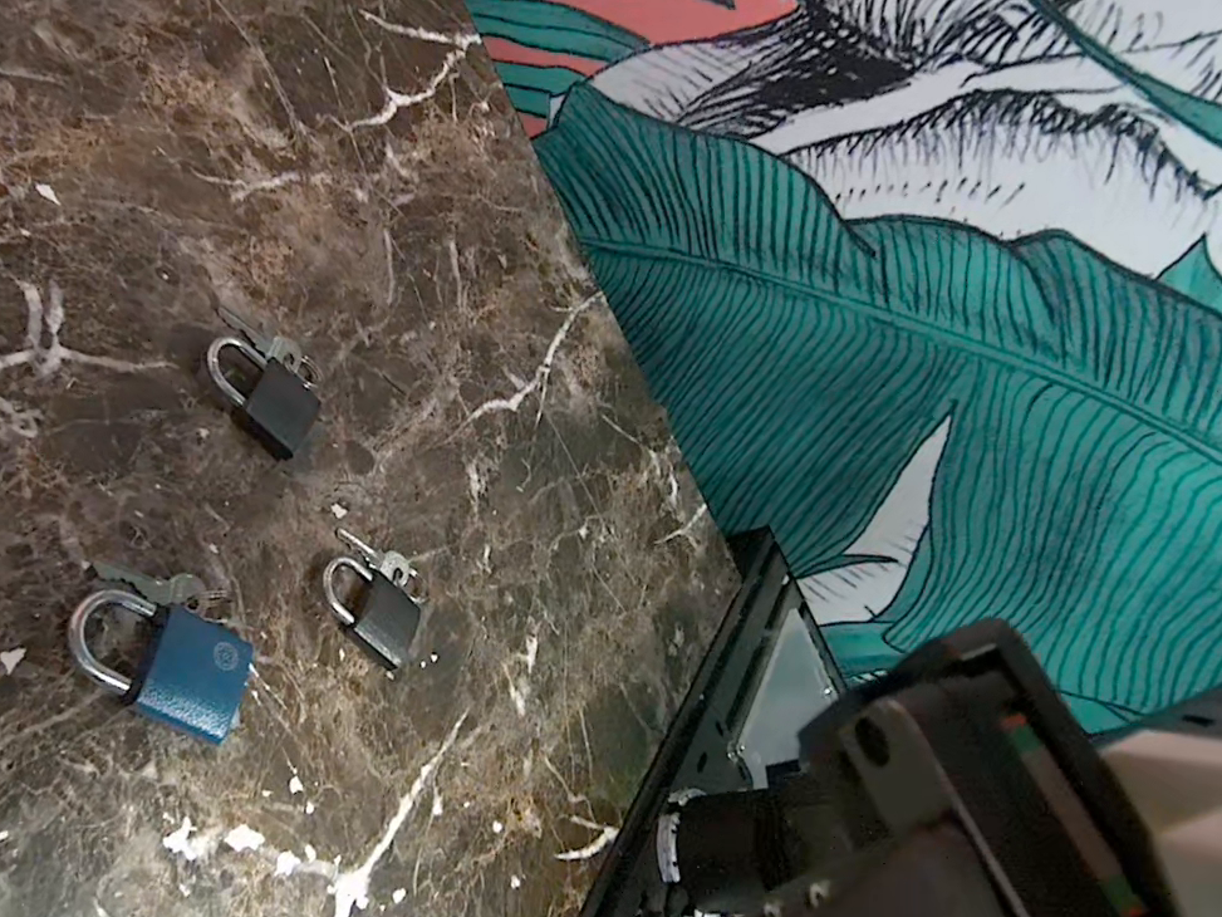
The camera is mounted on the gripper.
The 3D distance between the small black padlock at (280, 406) and the silver padlock shackle at (129, 599) comes to 10.5 centimeters.
Edge to edge, the blue padlock at (187, 689) spans 6.1 centimeters.
Of the silver padlock shackle at (129, 599) and the small black padlock at (280, 406), the one farther from the camera is the small black padlock.
From the lens, the blue padlock at (187, 689) is about 29.4 centimeters away.
